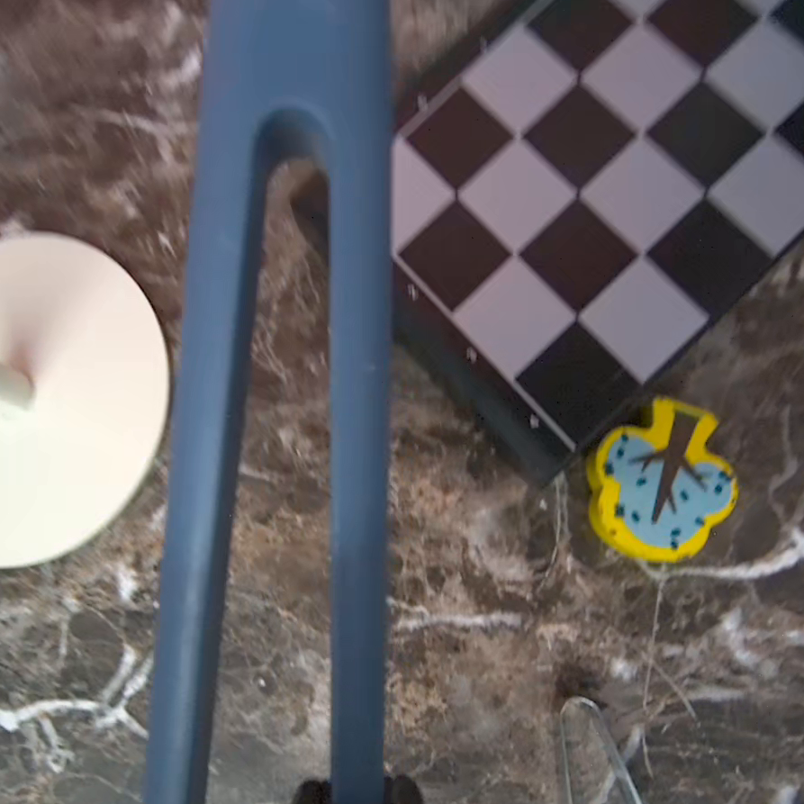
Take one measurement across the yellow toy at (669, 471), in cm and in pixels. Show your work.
Real size ≈ 5.9 cm
Edges: (610, 545), (714, 417)
Apparent size = √((714 − 610)² + (545 − 417)²) = 165 px
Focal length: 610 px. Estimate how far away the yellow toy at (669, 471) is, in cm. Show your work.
Depth = focal length × real size / apparent size = 610 × 5.9 / 165 = 21.8 cm
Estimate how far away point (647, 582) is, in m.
0.231
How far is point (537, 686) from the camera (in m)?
0.230
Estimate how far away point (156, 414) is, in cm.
25.7
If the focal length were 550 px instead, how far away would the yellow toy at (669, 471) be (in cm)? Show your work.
Depth = focal length × real size / apparent size = 550 × 5.9 / 165 = 19.7 cm
